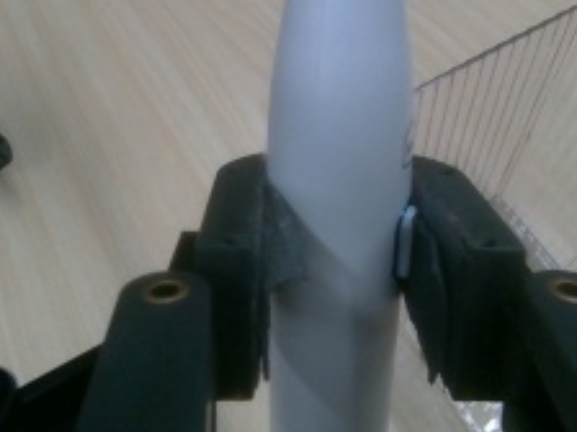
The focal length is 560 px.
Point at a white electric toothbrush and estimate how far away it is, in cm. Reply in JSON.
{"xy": [341, 78], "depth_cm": 8.1}
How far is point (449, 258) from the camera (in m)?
0.077
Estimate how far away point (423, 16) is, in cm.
35.9
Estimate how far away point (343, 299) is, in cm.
9.1
